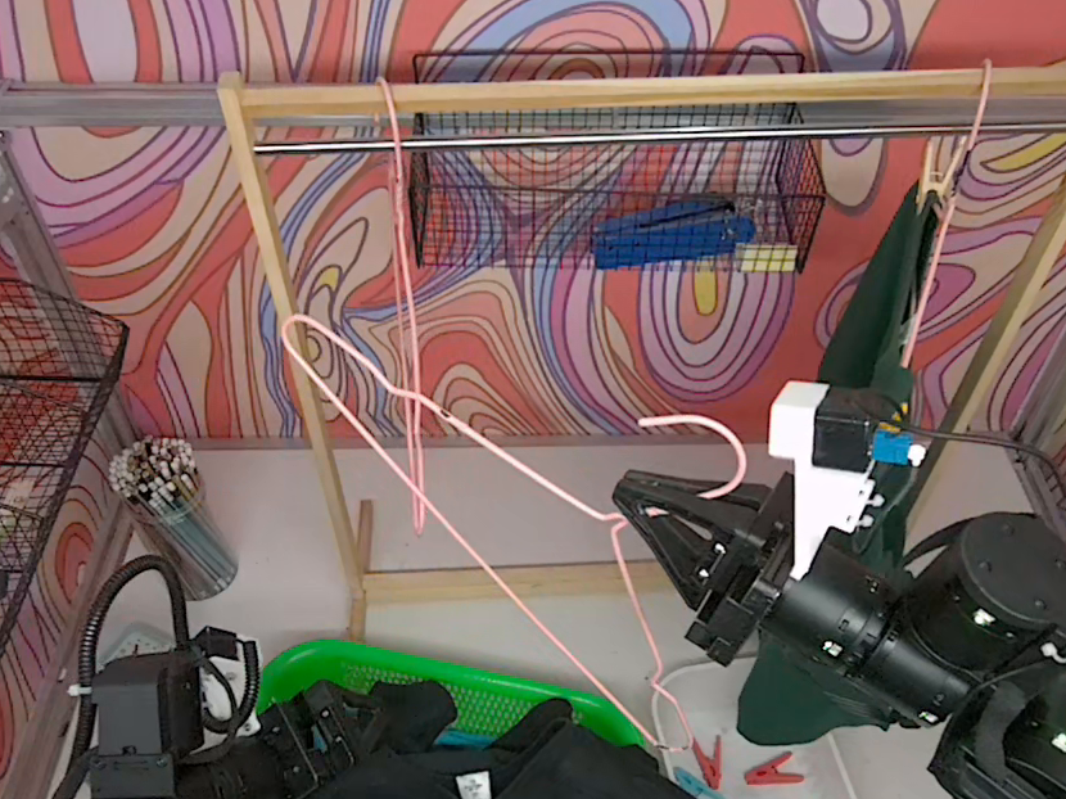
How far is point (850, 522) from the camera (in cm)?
46.9
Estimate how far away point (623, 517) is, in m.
0.527
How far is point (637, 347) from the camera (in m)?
1.169
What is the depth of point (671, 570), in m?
0.517
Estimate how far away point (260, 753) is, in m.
0.660
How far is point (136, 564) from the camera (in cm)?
59.6
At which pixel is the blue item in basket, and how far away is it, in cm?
(650, 237), 83.6 cm
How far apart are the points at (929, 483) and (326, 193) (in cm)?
69.7
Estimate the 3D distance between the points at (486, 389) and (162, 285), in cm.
40.1
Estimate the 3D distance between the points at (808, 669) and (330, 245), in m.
0.778
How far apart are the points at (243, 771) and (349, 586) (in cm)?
41.3
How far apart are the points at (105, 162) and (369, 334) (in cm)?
32.9
